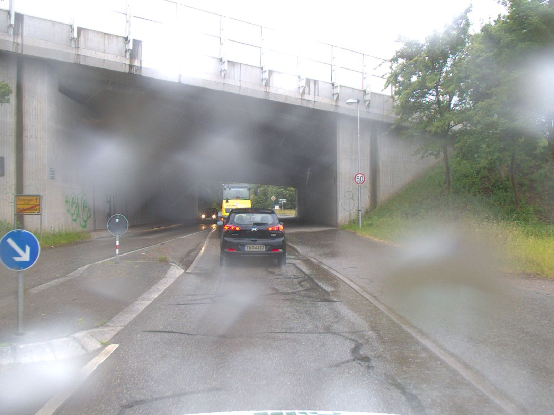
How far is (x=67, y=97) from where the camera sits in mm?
27080

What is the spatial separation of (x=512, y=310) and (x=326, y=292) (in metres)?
3.09

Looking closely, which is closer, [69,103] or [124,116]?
[69,103]

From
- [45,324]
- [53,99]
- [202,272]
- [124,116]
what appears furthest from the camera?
[124,116]

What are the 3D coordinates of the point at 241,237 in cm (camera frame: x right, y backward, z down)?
(-86, -1368, 69)

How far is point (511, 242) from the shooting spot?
1523cm

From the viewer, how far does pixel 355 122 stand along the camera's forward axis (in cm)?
3503

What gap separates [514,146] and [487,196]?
28.1 ft

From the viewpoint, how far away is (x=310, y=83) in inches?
1258

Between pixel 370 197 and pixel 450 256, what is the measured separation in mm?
20794

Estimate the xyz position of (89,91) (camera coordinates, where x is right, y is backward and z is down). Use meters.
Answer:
(-9.46, -27.97, -5.59)

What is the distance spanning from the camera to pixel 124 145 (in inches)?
1482

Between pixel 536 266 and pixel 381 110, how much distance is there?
23.5 m

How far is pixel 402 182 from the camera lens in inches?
1472

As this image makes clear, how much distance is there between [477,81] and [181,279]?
20880 mm

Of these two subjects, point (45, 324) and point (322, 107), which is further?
point (322, 107)

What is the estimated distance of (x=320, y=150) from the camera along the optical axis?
47.8 meters

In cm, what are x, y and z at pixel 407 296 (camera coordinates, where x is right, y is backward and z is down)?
(219, -945, 142)

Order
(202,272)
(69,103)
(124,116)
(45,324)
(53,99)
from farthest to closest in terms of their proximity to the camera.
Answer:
(124,116) → (69,103) → (53,99) → (202,272) → (45,324)

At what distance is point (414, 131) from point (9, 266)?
2747 cm

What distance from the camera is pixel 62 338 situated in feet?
18.9

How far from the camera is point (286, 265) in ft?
45.3

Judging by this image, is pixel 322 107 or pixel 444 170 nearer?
pixel 322 107
